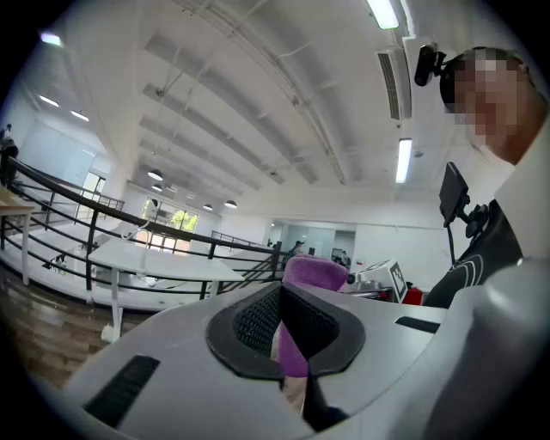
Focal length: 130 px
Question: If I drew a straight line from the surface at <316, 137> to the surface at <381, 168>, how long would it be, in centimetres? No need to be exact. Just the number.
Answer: 190

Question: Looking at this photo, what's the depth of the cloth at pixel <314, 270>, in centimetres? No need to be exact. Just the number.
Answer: 15

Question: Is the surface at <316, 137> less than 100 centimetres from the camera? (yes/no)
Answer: No

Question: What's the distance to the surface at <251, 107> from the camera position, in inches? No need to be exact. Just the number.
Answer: 90

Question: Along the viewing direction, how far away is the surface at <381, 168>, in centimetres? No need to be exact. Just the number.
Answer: 272

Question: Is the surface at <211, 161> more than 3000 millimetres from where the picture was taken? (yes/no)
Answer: Yes

